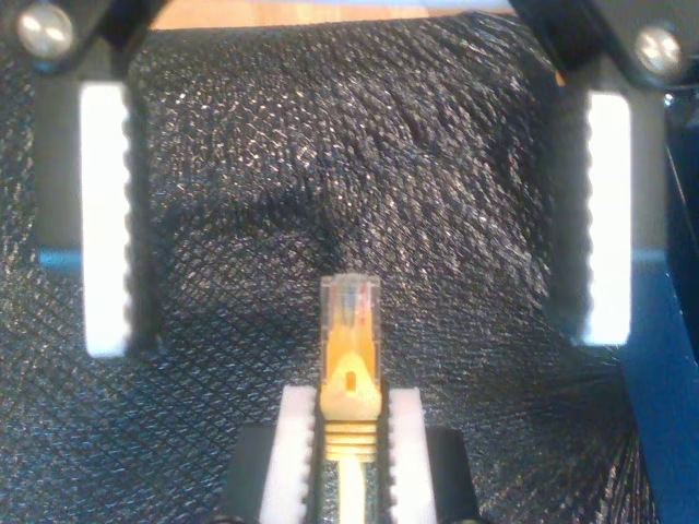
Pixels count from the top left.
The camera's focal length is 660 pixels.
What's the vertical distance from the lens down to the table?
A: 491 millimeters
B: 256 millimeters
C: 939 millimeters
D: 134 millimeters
A: 491 millimeters
